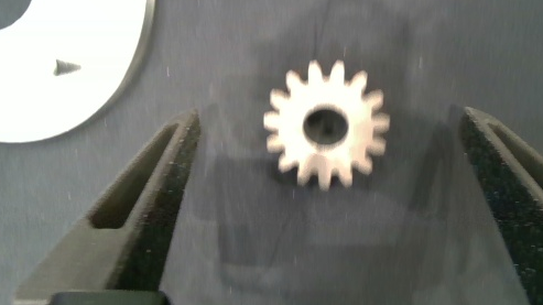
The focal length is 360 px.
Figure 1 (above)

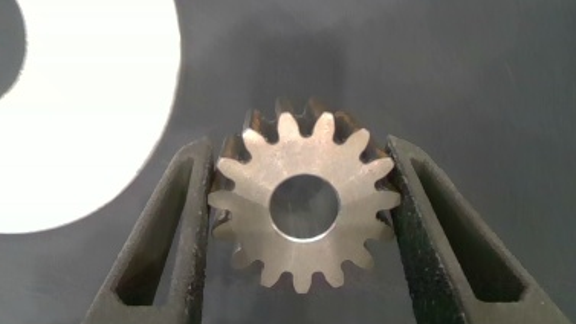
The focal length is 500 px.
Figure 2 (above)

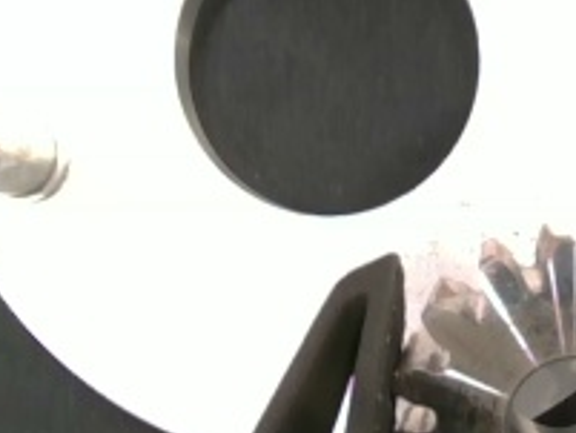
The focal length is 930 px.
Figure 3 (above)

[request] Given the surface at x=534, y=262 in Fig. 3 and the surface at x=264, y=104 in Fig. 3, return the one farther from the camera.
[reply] The surface at x=264, y=104 in Fig. 3 lies farther out.
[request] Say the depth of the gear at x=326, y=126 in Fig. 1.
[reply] I'd say 143 millimeters.
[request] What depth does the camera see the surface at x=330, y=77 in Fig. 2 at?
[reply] Its depth is about 178 millimeters.
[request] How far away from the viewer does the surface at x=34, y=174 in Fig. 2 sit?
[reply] 173 millimeters, roughly.
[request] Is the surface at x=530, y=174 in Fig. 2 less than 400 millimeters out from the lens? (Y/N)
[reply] Y.
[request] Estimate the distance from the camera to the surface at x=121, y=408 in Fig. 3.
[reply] It's roughly 176 millimeters from the lens.
